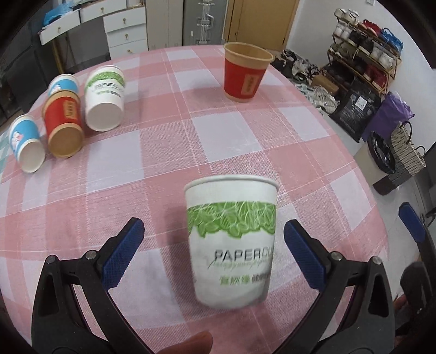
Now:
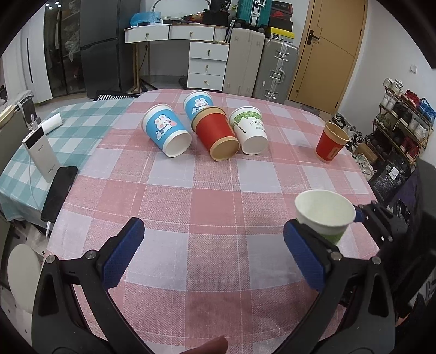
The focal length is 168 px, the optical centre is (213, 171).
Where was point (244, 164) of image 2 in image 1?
[97, 149]
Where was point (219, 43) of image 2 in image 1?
[133, 8]
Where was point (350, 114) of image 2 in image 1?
[300, 48]
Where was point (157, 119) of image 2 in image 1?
[12, 139]
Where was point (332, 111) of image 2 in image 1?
[280, 48]
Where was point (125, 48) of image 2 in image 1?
[44, 49]
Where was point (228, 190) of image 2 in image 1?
[73, 197]
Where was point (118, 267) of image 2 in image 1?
on the gripper
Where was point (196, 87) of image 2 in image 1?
hidden
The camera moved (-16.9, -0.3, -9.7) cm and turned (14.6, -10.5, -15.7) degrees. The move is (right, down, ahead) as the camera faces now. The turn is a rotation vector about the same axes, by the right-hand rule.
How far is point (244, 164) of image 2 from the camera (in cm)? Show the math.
Same point in image 1: (97, 149)
Lens distortion: too large to triangulate
Estimated depth ≈ 31.1 cm
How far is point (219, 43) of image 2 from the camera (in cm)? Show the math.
Same point in image 1: (133, 8)
Lens distortion: too large to triangulate
Estimated depth ≈ 118.9 cm
